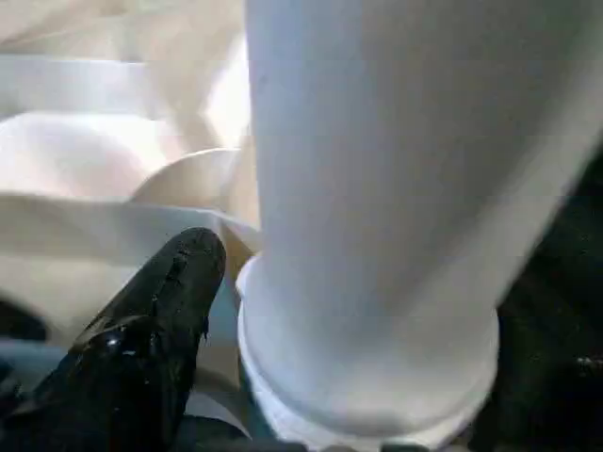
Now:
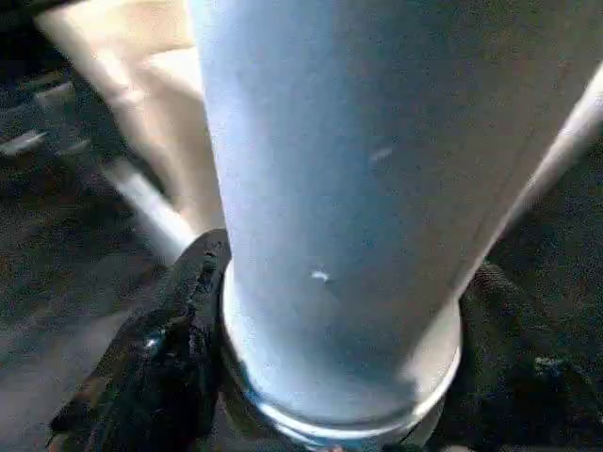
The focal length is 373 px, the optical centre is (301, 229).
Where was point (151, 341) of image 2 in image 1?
on the gripper
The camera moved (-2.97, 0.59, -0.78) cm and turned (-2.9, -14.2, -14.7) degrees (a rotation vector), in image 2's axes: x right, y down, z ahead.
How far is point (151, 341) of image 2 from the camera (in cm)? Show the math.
Match in image 1: it moves with the camera, so can't triangulate
Depth: about 6.3 cm
